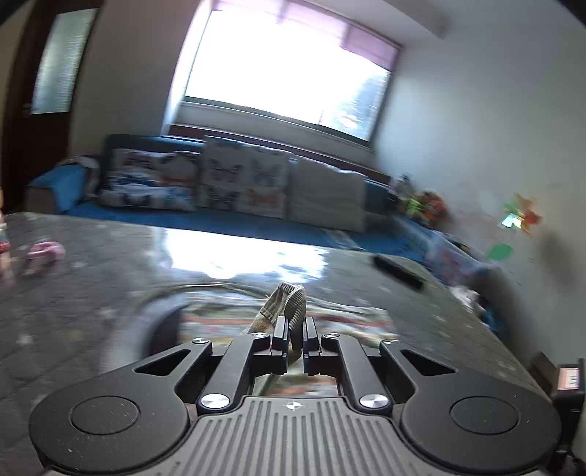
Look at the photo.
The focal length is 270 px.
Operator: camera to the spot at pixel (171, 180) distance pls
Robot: About 1.46 m.
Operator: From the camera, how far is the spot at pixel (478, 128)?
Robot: About 1.57 m.
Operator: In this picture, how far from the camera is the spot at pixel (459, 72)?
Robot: About 1.65 m.
